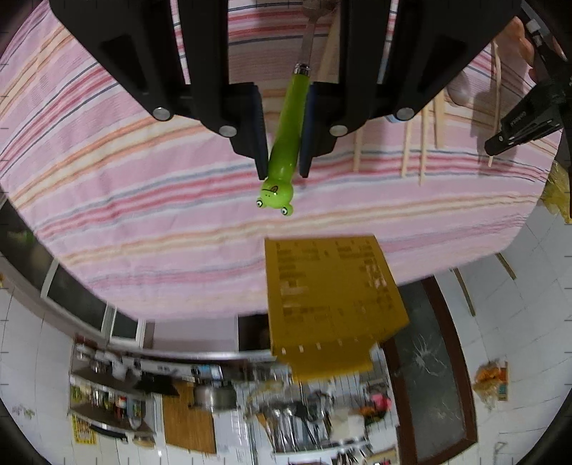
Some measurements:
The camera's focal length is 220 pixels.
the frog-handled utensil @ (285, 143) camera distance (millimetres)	108
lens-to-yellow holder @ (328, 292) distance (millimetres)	227
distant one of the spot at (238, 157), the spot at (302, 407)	spot at (302, 407)
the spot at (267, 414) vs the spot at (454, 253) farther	spot at (267, 414)
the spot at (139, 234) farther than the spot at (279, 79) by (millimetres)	95
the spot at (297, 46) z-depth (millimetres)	119
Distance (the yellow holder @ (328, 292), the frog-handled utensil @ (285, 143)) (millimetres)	170
